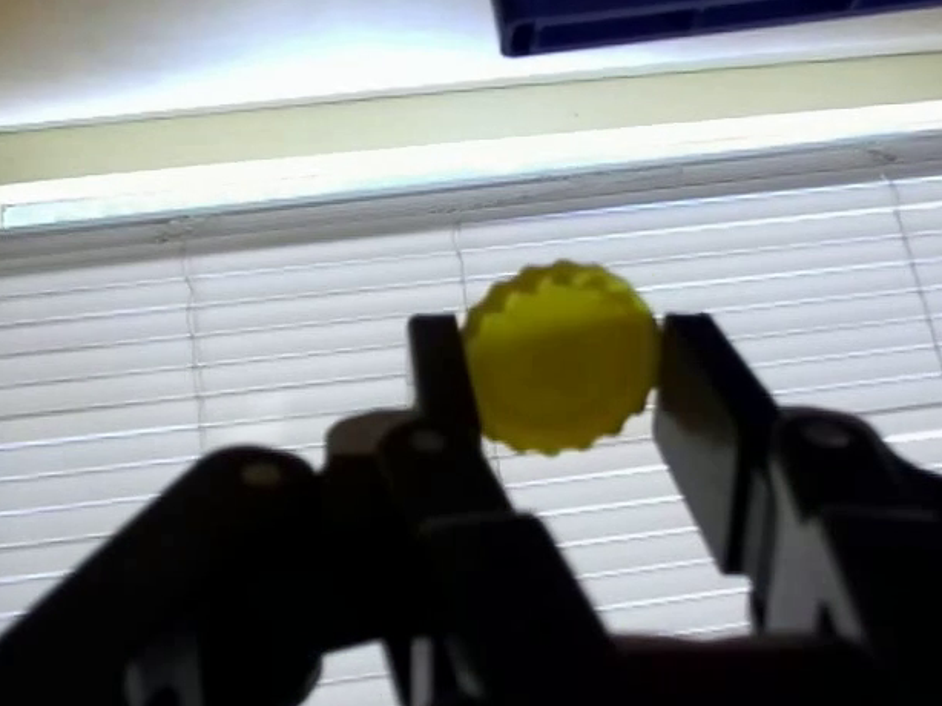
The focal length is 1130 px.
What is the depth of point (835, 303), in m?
0.803
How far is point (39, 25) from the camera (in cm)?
66.0
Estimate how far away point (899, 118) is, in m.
0.873
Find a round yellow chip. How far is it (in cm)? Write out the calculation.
Location: (559, 333)
Opposite edges: (546, 267), (582, 447)
Size in the image = √((582 - 546)² + (447 - 267)²) = 184 px
Real size ≈ 2.7 cm
Depth = focal length × real size / size in the image = 1130 × 2.7 / 184 = 16.6 cm
